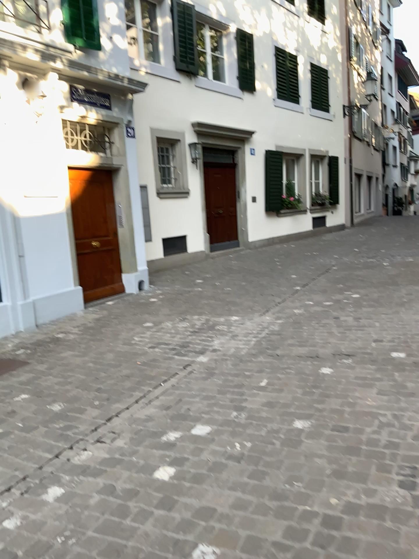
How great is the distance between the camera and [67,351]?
4.27 m

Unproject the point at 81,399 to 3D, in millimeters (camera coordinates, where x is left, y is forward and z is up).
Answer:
(887, 3234, -876)

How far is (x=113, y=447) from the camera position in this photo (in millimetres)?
2557

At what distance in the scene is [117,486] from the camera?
2.18m

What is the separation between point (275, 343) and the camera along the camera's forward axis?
163 inches

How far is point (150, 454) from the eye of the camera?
8.05ft

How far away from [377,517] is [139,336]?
313 centimetres

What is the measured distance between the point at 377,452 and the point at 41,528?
5.10 ft

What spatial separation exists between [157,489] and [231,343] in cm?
219

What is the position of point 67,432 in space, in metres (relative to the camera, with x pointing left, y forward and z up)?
(0.84, 2.78, -0.95)

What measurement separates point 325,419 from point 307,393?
1.25 ft

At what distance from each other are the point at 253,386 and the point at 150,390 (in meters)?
0.73

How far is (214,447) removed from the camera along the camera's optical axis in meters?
2.46

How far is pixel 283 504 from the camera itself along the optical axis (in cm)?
194

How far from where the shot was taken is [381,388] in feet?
9.66

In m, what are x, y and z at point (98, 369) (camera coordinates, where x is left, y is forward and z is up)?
(0.90, 3.80, -0.78)

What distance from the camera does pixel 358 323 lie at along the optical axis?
14.7ft
